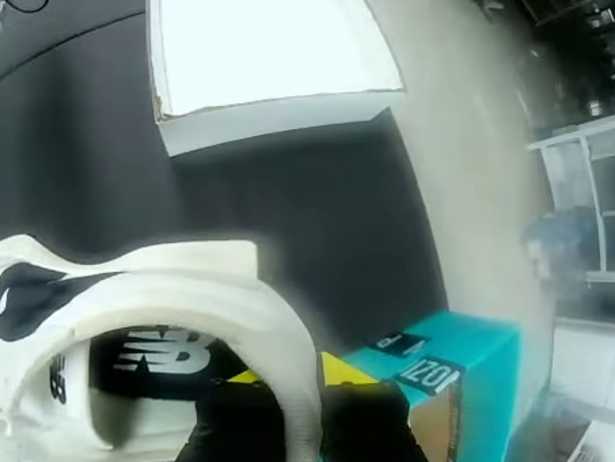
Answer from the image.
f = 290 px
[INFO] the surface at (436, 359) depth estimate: 0.28 m
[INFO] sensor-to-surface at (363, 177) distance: 0.40 m
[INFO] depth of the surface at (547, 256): 1.49 m
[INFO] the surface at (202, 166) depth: 0.33 m
